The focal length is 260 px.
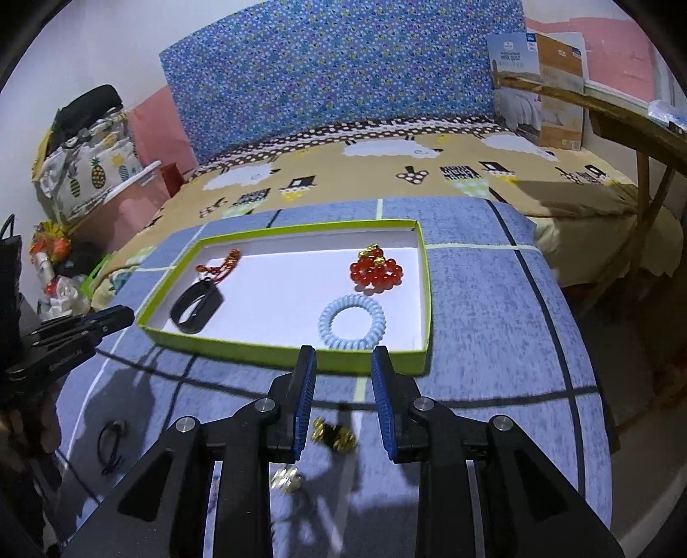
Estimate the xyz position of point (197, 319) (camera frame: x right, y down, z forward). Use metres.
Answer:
(-0.142, 0.031, 0.234)

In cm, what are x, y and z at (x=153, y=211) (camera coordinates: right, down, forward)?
(-83.7, -34.2, 92.1)

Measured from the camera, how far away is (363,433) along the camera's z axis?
14.8 centimetres

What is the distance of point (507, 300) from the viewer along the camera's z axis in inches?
7.72

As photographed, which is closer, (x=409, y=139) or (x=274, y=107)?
(x=409, y=139)

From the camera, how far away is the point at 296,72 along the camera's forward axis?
95.0cm

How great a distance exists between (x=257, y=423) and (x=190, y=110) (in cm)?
163.8

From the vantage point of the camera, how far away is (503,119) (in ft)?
3.00

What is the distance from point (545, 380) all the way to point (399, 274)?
15.6cm

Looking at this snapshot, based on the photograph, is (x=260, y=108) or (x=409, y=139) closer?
(x=409, y=139)

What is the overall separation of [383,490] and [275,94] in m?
1.46

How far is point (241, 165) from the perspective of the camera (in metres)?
1.00

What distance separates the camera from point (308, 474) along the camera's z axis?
0.434 feet

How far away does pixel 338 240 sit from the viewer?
0.930ft

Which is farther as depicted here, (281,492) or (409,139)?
(409,139)

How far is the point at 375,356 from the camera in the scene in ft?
0.36

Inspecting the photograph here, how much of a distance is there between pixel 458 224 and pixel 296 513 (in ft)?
1.04
